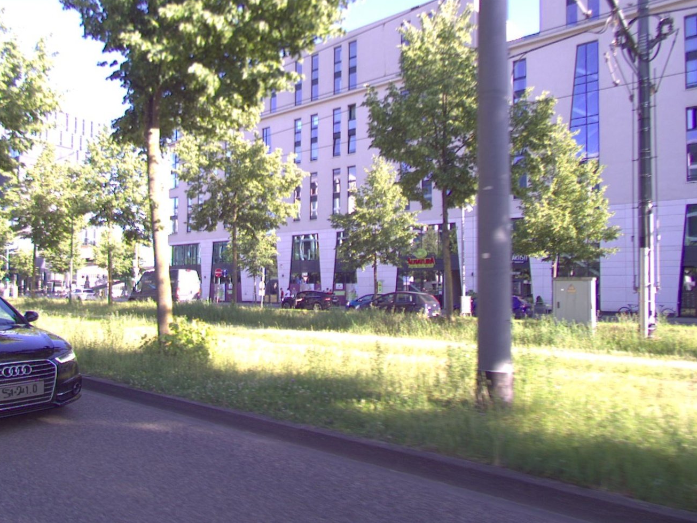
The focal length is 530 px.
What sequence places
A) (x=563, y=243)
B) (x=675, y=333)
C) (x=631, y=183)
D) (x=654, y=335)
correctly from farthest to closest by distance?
(x=631, y=183)
(x=563, y=243)
(x=654, y=335)
(x=675, y=333)

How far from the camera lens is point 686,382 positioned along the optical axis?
8198mm

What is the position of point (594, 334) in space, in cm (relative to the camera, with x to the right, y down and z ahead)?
(585, 172, 1377)

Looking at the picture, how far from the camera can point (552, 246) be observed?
88.9 feet

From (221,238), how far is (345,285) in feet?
58.0

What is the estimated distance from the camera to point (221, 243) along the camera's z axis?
5979 cm

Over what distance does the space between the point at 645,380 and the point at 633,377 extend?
27 cm

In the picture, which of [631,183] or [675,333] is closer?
[675,333]

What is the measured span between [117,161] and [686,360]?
1099 inches

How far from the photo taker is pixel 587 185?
27072 mm

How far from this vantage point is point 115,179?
30.3m

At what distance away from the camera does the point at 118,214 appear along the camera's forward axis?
29.5m

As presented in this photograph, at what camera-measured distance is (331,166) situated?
168ft

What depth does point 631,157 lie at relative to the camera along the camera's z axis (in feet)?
124

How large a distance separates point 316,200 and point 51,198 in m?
24.7

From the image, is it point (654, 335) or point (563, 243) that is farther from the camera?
point (563, 243)

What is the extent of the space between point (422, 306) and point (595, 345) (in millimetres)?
6897

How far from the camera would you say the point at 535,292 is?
40679 millimetres

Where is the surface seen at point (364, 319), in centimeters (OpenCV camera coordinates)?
(48, 185, 1778)

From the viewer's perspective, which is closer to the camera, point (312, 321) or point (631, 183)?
point (312, 321)

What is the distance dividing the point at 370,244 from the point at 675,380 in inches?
1000

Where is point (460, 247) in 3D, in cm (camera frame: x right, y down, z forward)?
(866, -107, 4397)

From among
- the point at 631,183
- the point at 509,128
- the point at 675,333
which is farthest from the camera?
the point at 631,183
